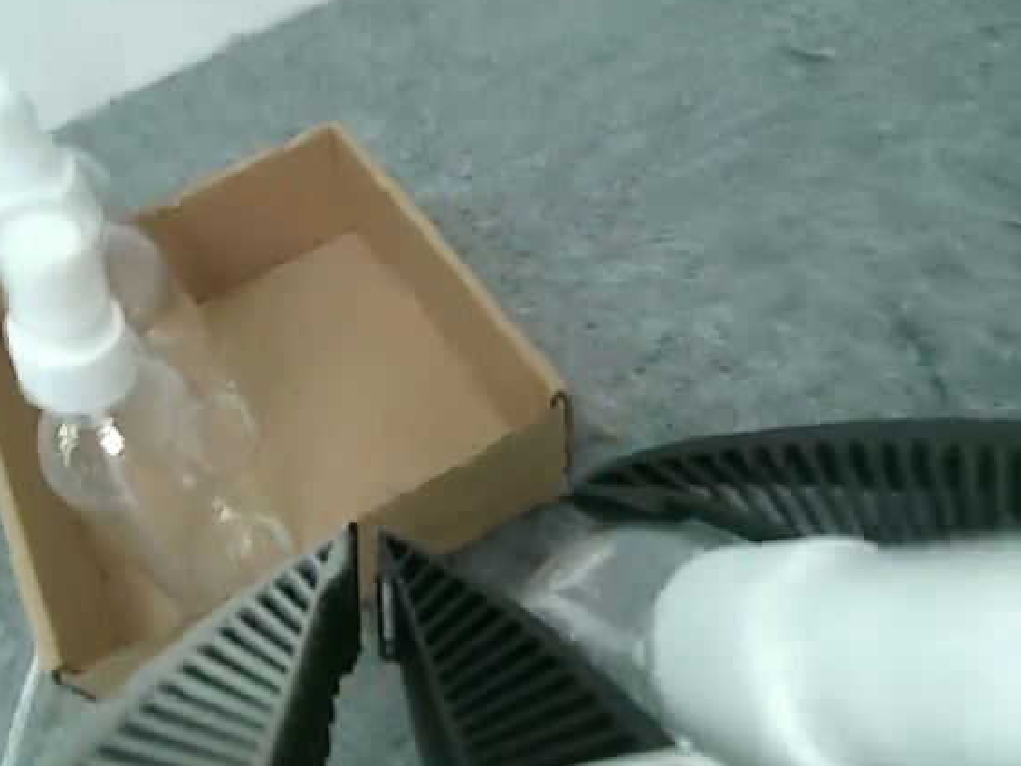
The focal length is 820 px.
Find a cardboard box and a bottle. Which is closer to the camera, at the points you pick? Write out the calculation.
Cardboard box: at (413, 413), depth ≈ 27.1 cm
Bottle: at (127, 450), depth ≈ 18.9 cm
Comparison: 18.9 < 27.1
Closer: bottle
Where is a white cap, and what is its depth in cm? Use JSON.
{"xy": [71, 341], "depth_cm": 16.2}
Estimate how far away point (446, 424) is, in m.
0.266
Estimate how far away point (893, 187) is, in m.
0.283
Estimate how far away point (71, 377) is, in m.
0.164
